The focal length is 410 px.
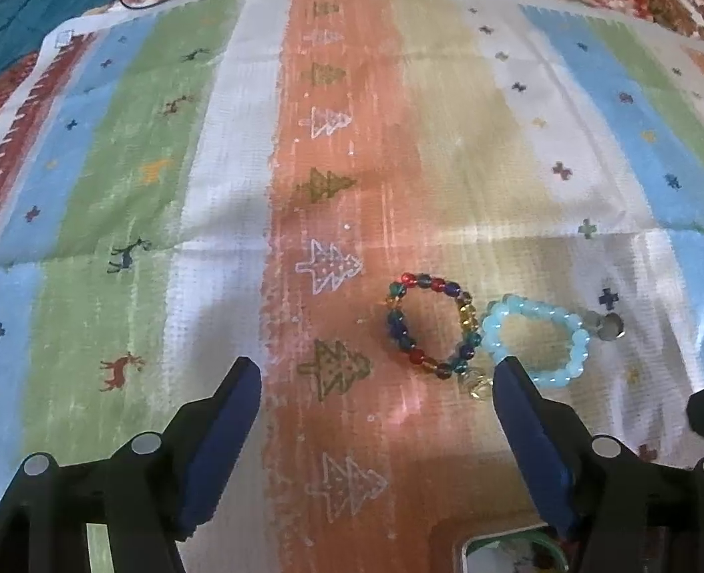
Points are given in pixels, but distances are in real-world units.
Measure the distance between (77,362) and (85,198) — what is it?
143mm

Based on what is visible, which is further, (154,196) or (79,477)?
(154,196)

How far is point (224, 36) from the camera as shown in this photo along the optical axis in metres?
0.38

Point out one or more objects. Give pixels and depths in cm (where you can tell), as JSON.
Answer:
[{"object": "light blue bead bracelet", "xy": [538, 341]}, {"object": "striped cloth", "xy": [236, 156], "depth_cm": 30.3}, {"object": "multicoloured bead bracelet", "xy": [431, 324]}, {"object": "small silver ring", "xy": [610, 327]}]

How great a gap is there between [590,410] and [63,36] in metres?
0.77

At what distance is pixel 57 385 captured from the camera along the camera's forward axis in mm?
220

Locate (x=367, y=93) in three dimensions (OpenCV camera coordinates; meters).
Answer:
(0.013, -0.172, 0.338)

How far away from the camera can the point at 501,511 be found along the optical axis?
7.73 inches

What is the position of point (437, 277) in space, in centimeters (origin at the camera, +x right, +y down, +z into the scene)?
(5.5, -0.5, 26.1)

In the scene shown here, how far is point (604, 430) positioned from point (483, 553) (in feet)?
0.35

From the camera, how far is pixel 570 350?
234 millimetres

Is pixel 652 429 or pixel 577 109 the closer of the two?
pixel 652 429

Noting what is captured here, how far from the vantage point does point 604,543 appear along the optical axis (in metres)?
0.05

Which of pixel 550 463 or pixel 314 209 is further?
pixel 314 209

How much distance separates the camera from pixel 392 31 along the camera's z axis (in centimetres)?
38.8

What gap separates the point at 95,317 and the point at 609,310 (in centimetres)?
35.4

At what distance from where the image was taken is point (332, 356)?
0.24 meters

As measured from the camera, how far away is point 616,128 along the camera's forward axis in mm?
329
